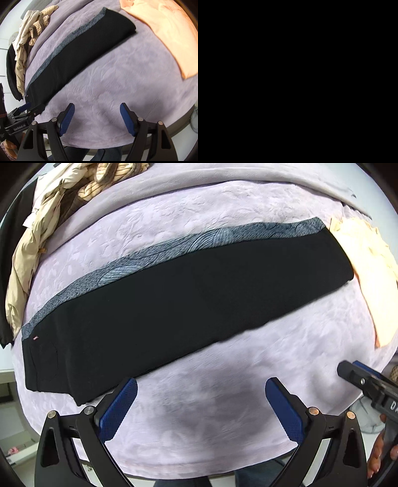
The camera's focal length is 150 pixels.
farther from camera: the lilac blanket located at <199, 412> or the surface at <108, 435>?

the lilac blanket located at <199, 412>

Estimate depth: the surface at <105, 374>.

about 19.8 centimeters

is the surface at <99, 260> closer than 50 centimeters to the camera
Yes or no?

yes

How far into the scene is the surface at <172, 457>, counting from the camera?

about 18.0 centimeters

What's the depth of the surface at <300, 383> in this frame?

about 17.4 centimeters

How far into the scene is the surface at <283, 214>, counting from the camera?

about 19.5 centimeters

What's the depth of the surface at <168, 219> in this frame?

about 20.9 centimeters

